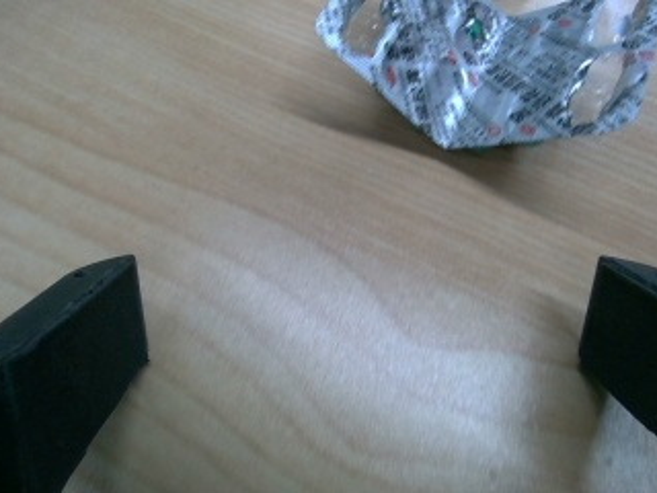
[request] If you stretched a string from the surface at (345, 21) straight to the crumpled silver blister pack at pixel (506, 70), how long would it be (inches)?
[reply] ~1.8in
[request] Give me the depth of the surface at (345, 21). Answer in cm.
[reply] Roughly 10.7cm.
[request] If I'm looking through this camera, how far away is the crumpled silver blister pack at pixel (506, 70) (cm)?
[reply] 12.1cm from the camera.
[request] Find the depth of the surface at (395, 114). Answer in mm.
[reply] Estimated at 122mm.
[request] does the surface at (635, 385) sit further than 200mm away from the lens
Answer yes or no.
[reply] No
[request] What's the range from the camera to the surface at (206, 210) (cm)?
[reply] The depth is 10.8cm.
